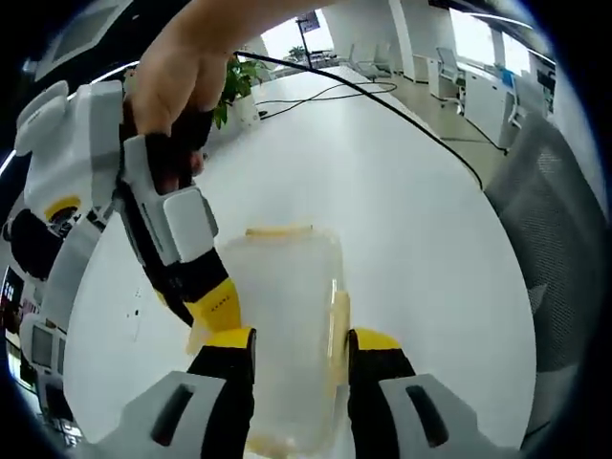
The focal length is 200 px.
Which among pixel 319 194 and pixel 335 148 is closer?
pixel 319 194

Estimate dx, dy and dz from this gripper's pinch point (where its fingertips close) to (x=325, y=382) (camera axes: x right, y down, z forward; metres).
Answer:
(0.023, 0.079, 0.023)

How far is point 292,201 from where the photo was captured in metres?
0.295

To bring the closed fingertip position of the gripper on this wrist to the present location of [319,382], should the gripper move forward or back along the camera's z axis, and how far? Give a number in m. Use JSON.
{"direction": "forward", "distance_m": 0.024}

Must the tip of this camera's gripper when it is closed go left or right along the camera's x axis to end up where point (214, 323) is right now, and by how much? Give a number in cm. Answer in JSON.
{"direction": "left", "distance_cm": 4.5}

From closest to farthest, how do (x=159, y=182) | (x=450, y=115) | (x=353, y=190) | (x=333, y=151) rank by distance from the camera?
(x=159, y=182), (x=353, y=190), (x=333, y=151), (x=450, y=115)

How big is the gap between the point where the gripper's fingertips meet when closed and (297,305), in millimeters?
78

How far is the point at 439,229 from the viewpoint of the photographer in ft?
0.671

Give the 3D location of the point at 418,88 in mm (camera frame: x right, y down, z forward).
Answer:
(2460, -3183, 2905)

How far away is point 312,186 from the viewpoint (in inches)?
11.93

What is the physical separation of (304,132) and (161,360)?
1.721 feet

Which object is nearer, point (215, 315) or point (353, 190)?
point (215, 315)

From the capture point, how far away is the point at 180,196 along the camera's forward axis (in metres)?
0.071

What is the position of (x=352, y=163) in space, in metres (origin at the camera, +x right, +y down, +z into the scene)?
(0.082, -0.125, 0.317)

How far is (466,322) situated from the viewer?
0.137m

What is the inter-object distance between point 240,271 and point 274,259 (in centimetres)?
4.8

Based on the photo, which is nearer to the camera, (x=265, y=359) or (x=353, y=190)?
(x=265, y=359)

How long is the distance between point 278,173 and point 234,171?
12.0 centimetres

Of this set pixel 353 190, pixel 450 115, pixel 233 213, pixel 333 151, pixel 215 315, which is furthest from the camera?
pixel 450 115

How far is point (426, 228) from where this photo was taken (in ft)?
0.692

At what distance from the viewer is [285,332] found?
7.31 inches

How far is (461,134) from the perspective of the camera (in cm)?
168.2

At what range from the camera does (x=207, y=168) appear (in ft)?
1.514

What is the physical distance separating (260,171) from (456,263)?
1.167 ft

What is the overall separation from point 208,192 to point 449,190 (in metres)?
0.438

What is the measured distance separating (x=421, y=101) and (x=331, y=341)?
3.816m

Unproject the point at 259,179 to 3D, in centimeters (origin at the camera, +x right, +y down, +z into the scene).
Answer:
(-8.0, -10.6, 35.6)
